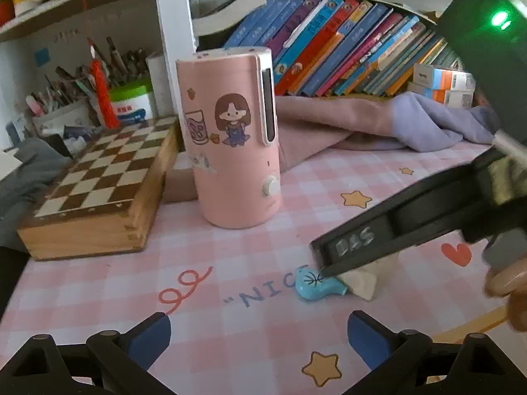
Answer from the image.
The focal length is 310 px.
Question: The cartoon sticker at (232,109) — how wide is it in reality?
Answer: 1.1 in

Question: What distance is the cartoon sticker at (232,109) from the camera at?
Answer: 8.9 in

